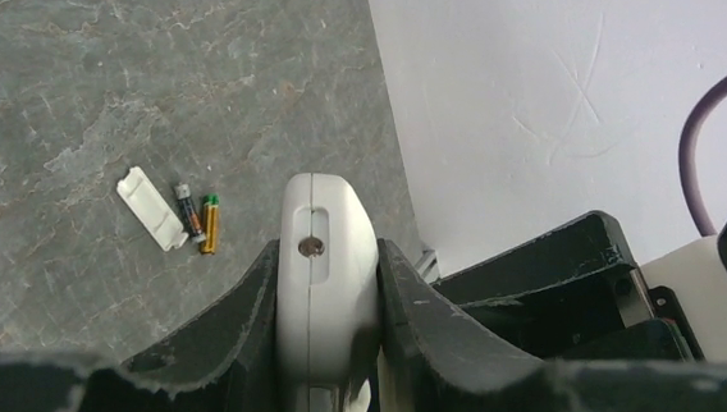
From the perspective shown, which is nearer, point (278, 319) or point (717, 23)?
point (278, 319)

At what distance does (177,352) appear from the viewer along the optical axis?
0.08 metres

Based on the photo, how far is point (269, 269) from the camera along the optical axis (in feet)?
0.39

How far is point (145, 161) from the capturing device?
35.1cm

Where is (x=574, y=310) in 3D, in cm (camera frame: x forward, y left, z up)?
(19.0, -7.1, -3.5)

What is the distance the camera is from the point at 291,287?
107 mm

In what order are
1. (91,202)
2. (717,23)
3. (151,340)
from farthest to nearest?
(717,23) > (151,340) > (91,202)

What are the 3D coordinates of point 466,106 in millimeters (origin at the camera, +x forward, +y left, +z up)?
(752, -139, 135)

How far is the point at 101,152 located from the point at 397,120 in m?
0.51

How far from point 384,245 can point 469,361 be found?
67 millimetres

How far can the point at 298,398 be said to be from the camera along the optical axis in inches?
4.25

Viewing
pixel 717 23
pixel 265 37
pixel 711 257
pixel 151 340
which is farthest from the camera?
pixel 717 23

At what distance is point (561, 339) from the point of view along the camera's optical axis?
19.2cm

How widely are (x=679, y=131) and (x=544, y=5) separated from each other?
0.721ft

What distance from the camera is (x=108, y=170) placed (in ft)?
1.06

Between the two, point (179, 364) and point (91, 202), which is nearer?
point (179, 364)

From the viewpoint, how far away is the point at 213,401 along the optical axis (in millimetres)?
55

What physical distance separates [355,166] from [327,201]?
51.3 cm

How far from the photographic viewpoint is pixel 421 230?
2.723 ft

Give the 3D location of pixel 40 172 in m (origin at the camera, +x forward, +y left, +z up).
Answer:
(0.285, 0.172, 0.018)

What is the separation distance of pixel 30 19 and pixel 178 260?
170mm

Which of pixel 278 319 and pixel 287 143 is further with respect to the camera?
pixel 287 143

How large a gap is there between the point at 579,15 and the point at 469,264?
1.197 ft
